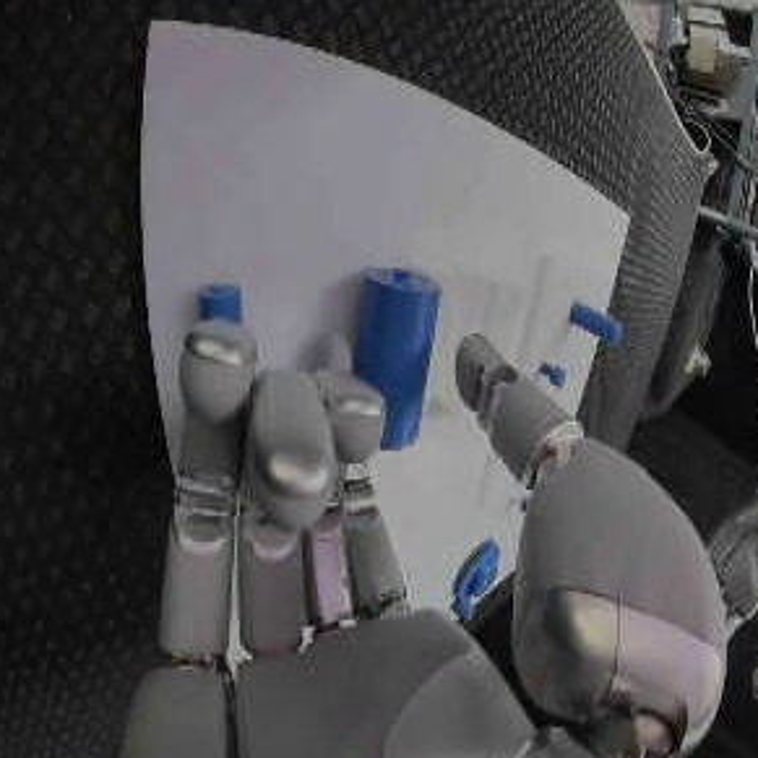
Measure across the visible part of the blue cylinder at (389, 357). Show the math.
Actual size: about 3.0 cm
Edges: (354, 353), (429, 363)
Apparent size = sqrt((429 - 354)^2 + (363 - 353)^2) = 76 px
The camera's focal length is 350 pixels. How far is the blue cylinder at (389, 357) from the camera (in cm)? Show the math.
Distance from the camera = focal length * actual size / apparent size = 350 * 3.0 / 76 = 13.8 cm
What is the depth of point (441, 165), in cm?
14.8
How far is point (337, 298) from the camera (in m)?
0.144
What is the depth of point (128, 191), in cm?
8.3
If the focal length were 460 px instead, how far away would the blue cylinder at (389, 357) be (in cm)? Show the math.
Distance from the camera = focal length * actual size / apparent size = 460 * 3.0 / 76 = 18.2 cm
